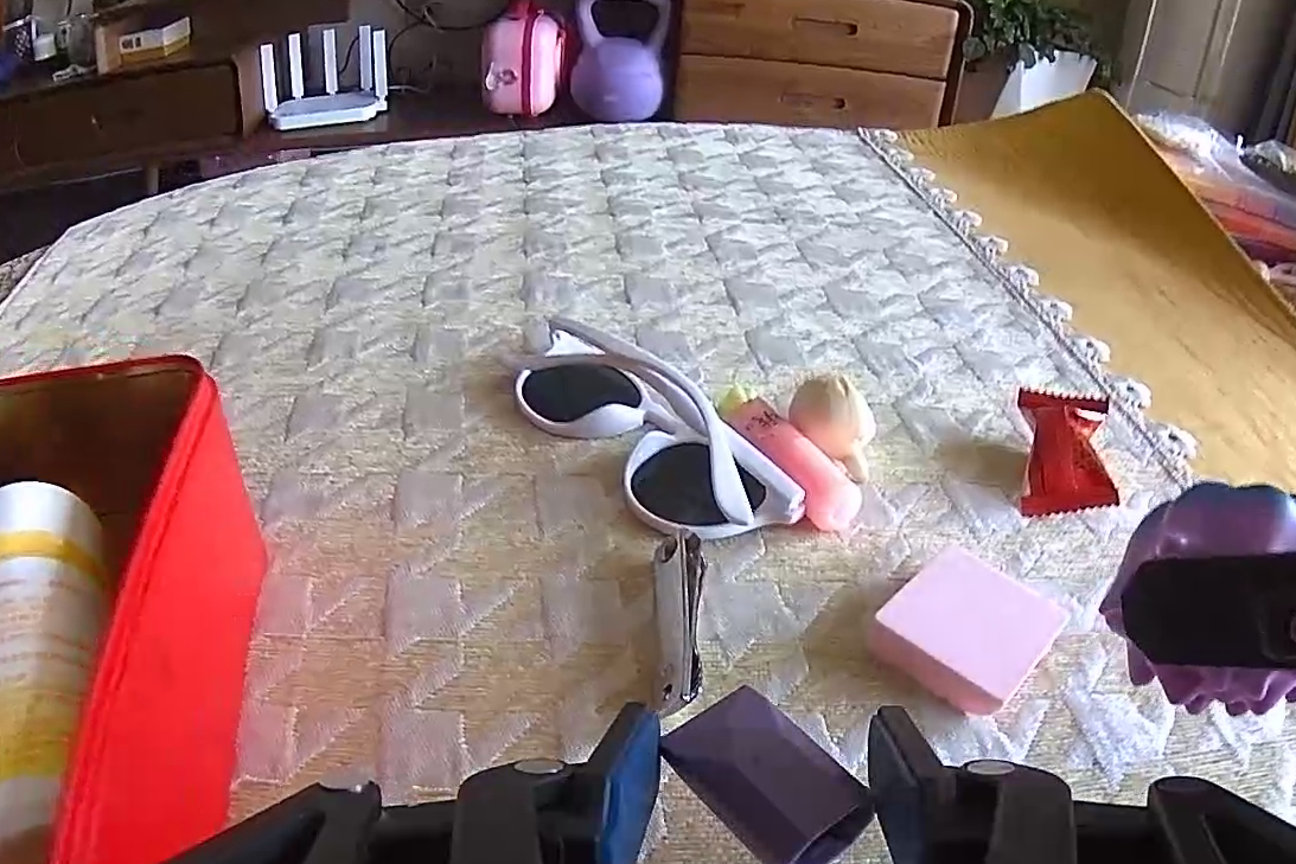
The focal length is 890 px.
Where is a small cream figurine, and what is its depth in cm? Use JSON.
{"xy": [834, 423], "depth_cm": 27.4}
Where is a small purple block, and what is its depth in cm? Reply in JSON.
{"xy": [766, 795], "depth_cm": 14.5}
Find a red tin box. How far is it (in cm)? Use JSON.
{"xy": [170, 577], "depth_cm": 15.5}
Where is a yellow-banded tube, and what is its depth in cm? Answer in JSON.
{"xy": [21, 622], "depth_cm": 13.7}
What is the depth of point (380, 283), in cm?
35.2
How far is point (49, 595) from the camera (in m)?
0.146
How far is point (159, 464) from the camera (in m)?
0.206
